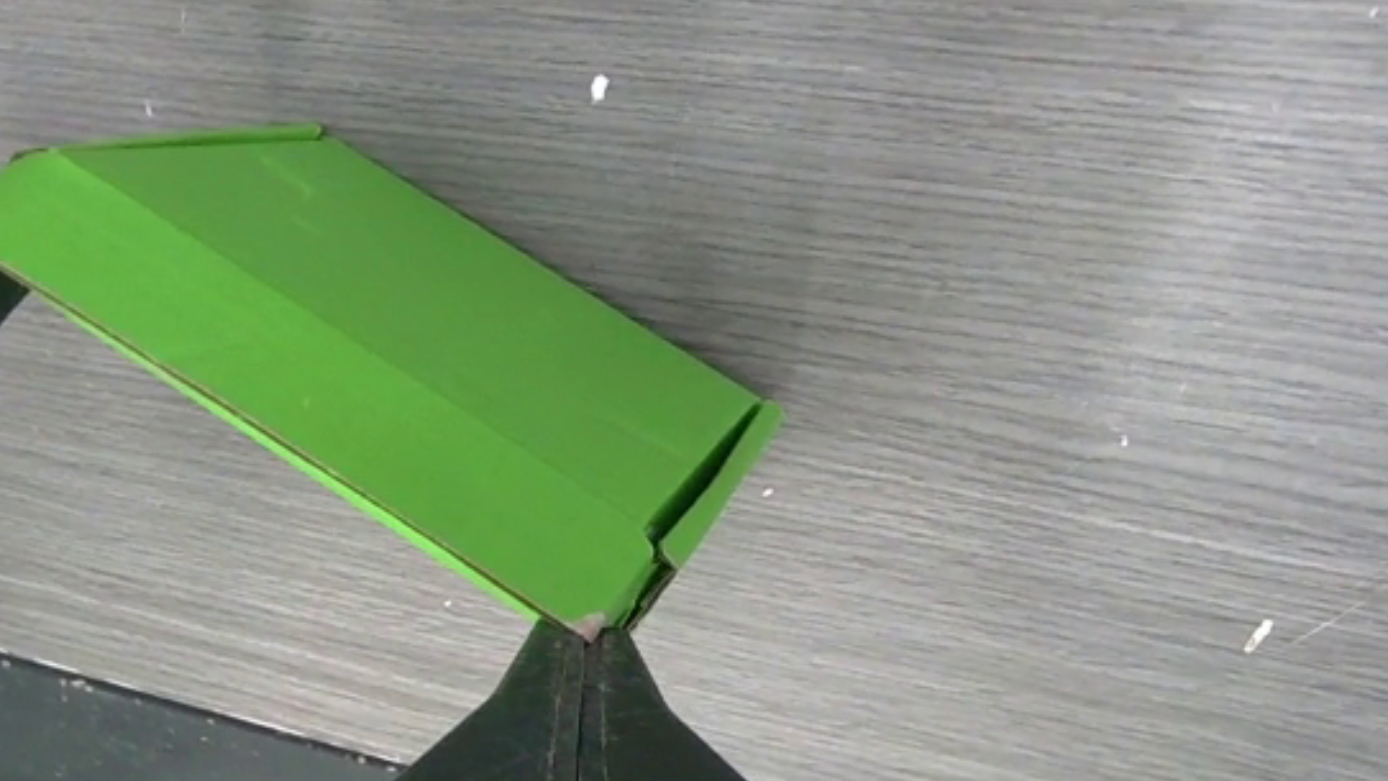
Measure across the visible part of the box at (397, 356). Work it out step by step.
True span ≈ 12.6 cm
Opposite edges: (55, 149), (699, 539)
Apparent span = √((699 − 55)² + (539 − 149)²) = 753 px
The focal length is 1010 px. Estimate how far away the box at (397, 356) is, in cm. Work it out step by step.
Distance = focal length × true span ÷ apparent span = 1010 × 12.6 ÷ 753 = 16.9 cm
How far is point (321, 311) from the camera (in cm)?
16.4
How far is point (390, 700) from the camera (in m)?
0.290
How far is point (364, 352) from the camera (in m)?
0.160
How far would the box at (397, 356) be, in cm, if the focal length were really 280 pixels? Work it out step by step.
Distance = focal length × true span ÷ apparent span = 280 × 12.6 ÷ 753 = 4.7 cm
